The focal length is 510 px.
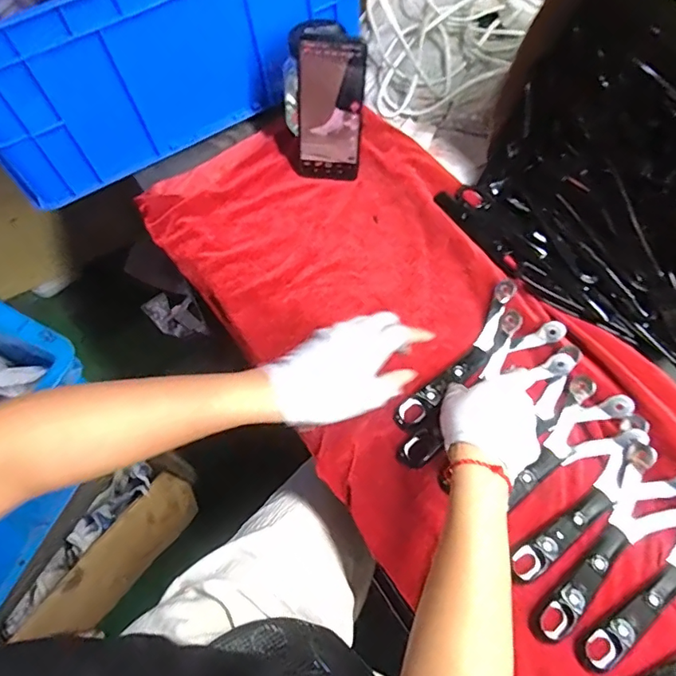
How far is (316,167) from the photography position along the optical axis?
65.1 cm

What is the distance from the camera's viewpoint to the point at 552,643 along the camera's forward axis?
1.446ft

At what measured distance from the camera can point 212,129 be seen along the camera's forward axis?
2.241 ft

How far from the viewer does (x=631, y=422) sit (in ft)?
1.657

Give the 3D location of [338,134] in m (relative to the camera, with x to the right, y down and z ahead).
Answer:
(0.000, -0.249, 0.618)

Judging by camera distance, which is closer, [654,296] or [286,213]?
[654,296]

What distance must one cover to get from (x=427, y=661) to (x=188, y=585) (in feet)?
1.015

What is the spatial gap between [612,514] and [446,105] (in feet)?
1.811

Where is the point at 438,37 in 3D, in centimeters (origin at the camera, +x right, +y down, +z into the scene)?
(15.3, -45.6, 76.7)

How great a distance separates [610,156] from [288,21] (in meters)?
0.419

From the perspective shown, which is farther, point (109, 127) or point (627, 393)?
point (109, 127)

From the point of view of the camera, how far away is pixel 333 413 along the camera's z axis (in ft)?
1.354

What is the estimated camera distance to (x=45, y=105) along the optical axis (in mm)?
551

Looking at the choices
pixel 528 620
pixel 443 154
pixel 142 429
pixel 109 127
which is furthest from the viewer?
pixel 443 154

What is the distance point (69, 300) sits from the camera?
1360 mm

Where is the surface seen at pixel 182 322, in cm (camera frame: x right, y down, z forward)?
(-36.5, -3.7, 119.1)

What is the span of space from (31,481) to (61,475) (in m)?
0.019

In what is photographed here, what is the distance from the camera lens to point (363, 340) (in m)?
0.435

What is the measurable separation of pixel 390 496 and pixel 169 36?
56.1cm

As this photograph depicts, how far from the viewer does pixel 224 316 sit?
1.945ft

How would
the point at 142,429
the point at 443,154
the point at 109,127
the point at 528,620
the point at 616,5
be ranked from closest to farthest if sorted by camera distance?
the point at 142,429
the point at 528,620
the point at 616,5
the point at 109,127
the point at 443,154

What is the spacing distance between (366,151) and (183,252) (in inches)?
10.72

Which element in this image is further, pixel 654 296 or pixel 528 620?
pixel 654 296
